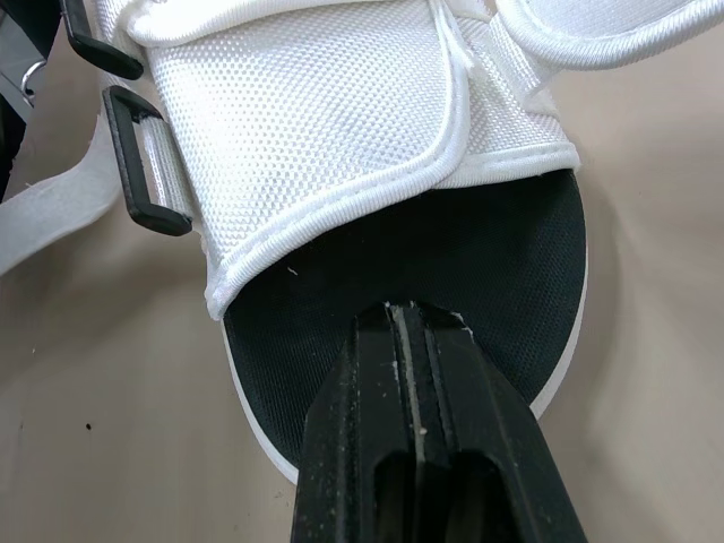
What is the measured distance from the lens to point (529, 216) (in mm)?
118

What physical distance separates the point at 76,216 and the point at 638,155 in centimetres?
19.2

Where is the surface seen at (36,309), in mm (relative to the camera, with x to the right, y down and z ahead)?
(-108, 14, 148)

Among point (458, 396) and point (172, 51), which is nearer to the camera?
point (458, 396)

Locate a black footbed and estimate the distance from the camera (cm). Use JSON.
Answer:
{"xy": [476, 260], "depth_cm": 11.1}

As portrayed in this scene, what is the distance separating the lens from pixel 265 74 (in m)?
0.100

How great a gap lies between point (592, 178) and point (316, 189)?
0.104 meters

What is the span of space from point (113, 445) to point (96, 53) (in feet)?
0.338

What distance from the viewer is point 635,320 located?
118 mm

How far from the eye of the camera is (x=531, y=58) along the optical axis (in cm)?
10.5

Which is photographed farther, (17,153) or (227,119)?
(17,153)

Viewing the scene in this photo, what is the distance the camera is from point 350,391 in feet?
0.213

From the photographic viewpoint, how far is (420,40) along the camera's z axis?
0.110 metres

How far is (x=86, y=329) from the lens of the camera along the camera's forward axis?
0.142 m

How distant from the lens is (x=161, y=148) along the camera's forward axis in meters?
0.102

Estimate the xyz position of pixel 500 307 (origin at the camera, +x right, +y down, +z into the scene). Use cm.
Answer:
(3.5, 0.9, 10.5)

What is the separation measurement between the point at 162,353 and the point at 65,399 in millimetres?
31

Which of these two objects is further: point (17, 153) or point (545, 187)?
point (17, 153)
